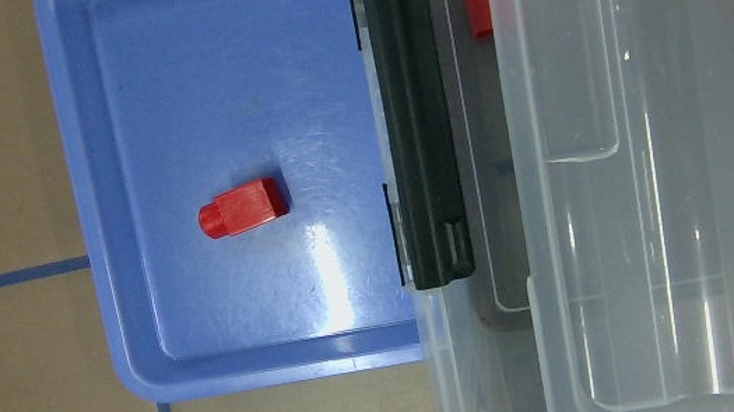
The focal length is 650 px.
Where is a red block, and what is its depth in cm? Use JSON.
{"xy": [252, 204], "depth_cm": 47.0}
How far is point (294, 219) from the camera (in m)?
0.50
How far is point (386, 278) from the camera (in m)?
0.50
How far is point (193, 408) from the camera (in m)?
0.51
